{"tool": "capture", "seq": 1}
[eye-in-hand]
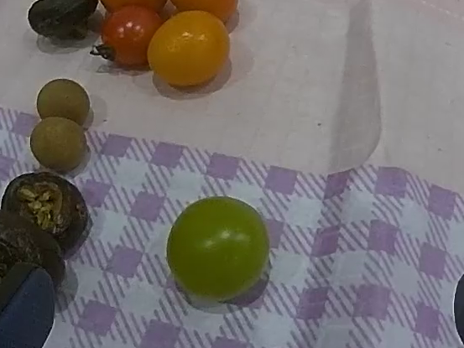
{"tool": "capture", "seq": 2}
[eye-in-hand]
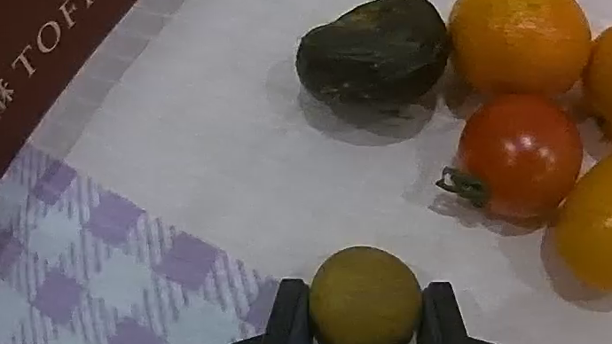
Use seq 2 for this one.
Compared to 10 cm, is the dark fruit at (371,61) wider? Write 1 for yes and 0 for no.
0
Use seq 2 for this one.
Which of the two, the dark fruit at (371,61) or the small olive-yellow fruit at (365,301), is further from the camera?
the dark fruit
